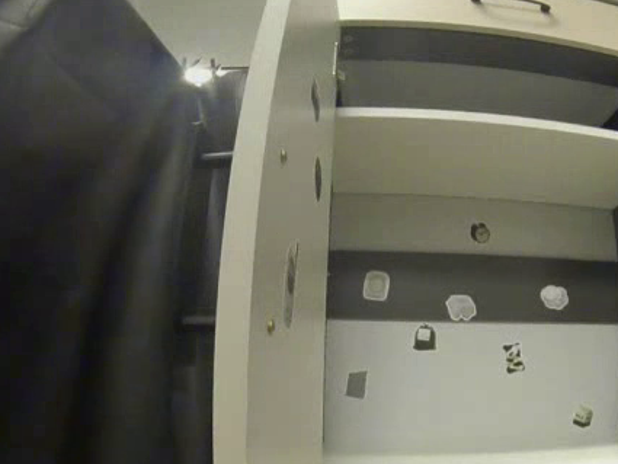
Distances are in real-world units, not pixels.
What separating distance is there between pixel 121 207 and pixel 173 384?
421 millimetres

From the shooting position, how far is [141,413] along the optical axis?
31.15 inches

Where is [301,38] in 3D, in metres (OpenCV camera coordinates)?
(-0.008, -0.147, 0.285)

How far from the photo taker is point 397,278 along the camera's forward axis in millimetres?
639

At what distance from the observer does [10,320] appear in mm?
600

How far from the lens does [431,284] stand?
0.64 meters

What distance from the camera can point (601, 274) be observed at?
0.62m

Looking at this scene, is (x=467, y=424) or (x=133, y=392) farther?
(x=133, y=392)

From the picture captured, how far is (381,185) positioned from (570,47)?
37.0 centimetres

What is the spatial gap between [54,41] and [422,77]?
0.65 metres

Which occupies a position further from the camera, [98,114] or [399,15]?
[98,114]

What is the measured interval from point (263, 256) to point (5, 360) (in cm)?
60.8

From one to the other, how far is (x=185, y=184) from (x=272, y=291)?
0.86 meters

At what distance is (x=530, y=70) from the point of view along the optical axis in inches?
23.93

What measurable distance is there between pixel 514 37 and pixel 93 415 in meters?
0.97

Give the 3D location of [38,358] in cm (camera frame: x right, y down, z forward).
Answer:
(-44.6, 20.4, 63.8)

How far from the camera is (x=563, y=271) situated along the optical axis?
63.1cm

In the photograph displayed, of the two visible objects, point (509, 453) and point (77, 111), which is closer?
point (509, 453)

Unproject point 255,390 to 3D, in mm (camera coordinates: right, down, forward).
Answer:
(-23, 72, 177)

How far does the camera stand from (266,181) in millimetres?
208

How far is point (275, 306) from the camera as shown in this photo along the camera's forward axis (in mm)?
219
